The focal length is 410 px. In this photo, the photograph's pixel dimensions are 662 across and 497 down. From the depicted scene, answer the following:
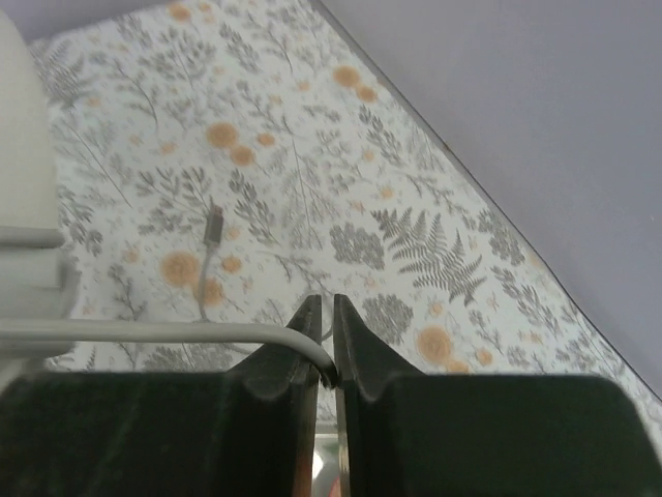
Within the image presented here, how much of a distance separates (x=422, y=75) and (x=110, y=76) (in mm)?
413

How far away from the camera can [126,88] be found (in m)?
0.52

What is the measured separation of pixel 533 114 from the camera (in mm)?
449

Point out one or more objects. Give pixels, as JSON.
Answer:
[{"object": "cable", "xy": [155, 331]}]

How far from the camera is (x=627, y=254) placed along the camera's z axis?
1.413ft

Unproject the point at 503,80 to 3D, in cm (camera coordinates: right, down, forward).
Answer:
(19.6, -19.7, 46.1)

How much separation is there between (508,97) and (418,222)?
0.573ft

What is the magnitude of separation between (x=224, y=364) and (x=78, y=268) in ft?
1.36

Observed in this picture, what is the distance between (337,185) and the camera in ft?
1.66

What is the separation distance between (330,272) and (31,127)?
37.4 centimetres

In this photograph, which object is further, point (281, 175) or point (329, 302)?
point (281, 175)

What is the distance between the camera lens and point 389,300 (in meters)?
0.46

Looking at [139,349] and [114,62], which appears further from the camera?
[114,62]

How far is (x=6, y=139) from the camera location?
3.57 inches

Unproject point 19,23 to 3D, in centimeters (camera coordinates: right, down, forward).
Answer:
(-40.4, -29.7, 52.2)

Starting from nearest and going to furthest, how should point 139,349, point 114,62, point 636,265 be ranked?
point 139,349 < point 636,265 < point 114,62

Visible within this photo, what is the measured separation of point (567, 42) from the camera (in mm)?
386

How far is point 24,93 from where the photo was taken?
0.10 metres
